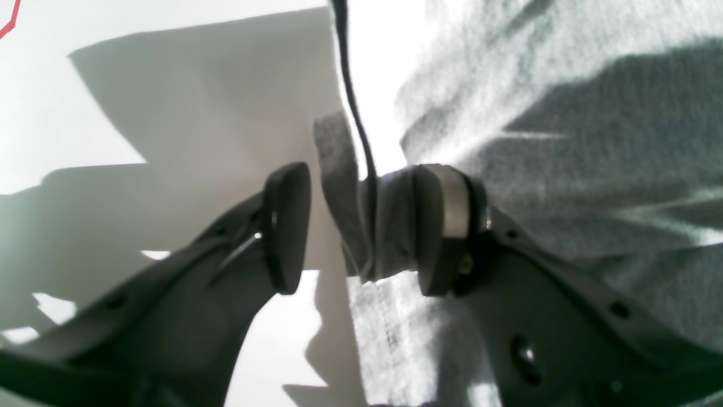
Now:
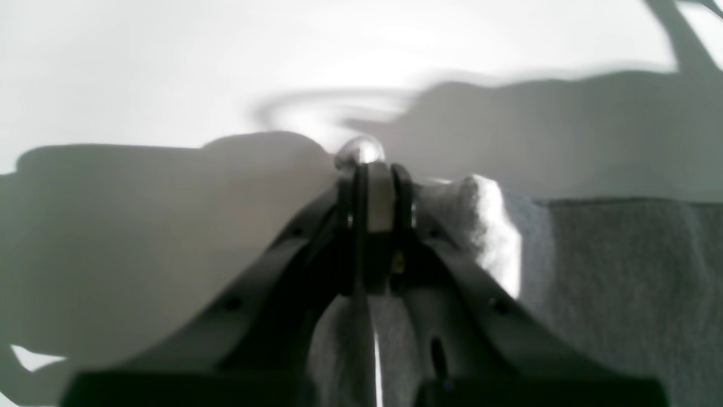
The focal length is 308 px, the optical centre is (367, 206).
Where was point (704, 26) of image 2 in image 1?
out of view
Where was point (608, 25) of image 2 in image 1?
out of view
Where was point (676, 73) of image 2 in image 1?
out of view
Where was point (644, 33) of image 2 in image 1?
out of view
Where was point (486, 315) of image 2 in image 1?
on the gripper
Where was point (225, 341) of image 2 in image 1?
on the gripper
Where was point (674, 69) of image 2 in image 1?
out of view
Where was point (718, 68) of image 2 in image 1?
out of view
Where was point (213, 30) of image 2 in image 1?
out of view
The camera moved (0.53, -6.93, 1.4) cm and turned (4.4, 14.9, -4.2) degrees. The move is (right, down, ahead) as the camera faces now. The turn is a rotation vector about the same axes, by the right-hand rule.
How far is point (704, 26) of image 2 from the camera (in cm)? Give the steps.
Same point in image 1: out of view, so can't triangulate
Estimated depth: about 13.2 cm
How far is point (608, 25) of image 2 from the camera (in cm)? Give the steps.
Same point in image 1: out of view, so can't triangulate
Estimated depth: about 13.2 cm
